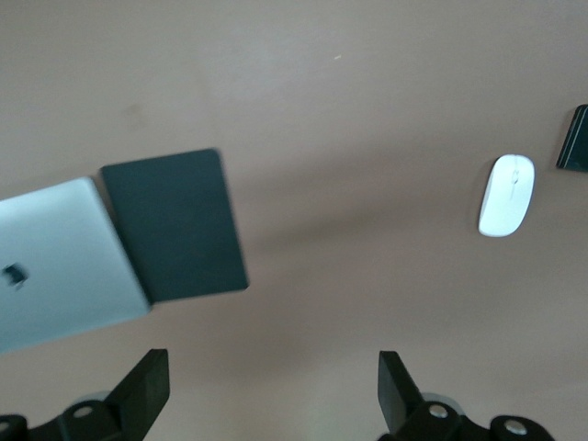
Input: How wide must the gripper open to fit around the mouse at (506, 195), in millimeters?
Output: 61 millimeters
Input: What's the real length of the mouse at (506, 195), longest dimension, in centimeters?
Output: 11.6 centimeters
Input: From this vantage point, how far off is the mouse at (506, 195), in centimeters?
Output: 47.4 centimeters
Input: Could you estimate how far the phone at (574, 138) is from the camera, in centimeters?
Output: 46.1 centimeters
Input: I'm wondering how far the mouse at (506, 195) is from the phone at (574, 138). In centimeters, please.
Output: 11.0 centimeters
